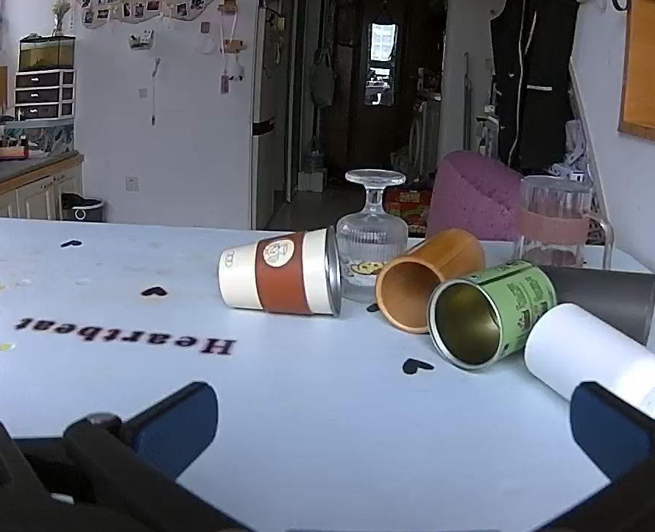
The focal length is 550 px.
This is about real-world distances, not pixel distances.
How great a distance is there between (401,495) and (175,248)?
479mm

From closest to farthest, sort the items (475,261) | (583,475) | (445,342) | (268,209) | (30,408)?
(583,475)
(30,408)
(445,342)
(475,261)
(268,209)

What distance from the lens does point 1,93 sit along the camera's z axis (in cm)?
276.1

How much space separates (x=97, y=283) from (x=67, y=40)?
2.779m

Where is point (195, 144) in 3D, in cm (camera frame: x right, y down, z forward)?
(-73.0, -65.2, 288.6)

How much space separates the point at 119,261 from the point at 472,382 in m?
0.432

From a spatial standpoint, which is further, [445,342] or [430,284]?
[430,284]

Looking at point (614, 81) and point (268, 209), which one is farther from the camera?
point (268, 209)

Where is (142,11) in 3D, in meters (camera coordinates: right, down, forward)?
(-1.053, -1.371, 2.663)

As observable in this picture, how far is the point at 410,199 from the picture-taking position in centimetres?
294.4

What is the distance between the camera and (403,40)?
14.140 ft

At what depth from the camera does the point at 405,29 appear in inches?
168.60

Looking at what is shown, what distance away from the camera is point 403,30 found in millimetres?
4285

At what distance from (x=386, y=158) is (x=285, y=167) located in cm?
110.3

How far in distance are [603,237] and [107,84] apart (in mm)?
2782

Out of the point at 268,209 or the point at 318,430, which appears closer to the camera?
the point at 318,430

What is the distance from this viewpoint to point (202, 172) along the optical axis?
2935mm

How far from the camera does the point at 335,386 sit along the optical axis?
15.06 inches

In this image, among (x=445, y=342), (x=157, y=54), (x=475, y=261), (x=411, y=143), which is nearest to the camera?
(x=445, y=342)

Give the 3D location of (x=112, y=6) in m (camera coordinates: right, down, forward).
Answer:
(-1.240, -1.416, 2.658)

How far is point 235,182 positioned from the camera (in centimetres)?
294.0

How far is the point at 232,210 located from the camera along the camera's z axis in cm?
300.0

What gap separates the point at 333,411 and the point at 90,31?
307.1cm
